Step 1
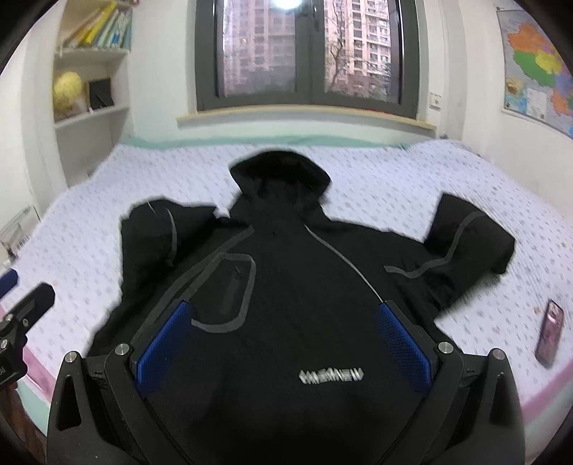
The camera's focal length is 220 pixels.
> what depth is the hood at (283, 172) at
approximately 59.2 cm
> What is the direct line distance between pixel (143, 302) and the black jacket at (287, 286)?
approximately 23.0 cm
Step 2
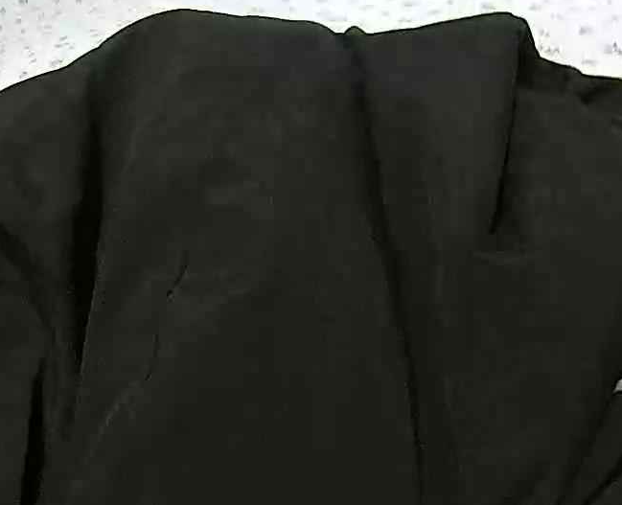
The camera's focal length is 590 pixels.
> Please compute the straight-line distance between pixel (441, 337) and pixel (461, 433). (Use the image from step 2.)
approximately 2.1 cm
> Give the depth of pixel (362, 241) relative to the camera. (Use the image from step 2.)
approximately 12.7 cm
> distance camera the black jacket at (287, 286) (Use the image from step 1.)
approximately 33.5 cm
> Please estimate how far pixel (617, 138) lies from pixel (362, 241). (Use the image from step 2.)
approximately 9.1 cm
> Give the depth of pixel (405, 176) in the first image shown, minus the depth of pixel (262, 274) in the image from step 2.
60.5 cm
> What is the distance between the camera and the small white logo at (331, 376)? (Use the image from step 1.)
approximately 21.4 cm
